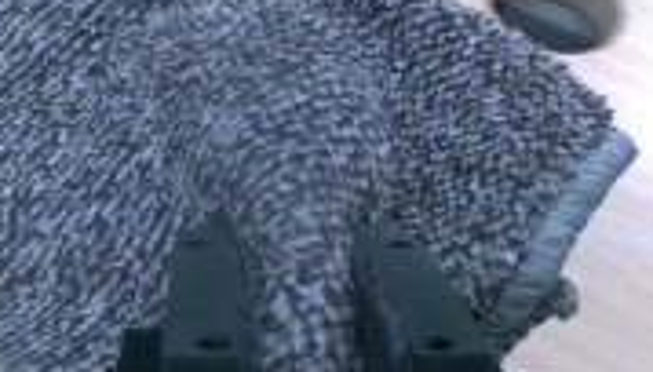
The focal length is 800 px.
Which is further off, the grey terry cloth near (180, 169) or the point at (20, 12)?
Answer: point at (20, 12)
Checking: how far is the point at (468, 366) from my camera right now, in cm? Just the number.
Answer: 7.4
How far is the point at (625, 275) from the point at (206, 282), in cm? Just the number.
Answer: 19.9
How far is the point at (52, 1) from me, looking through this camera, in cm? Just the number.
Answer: 13.4
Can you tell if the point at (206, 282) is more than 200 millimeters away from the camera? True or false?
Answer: False
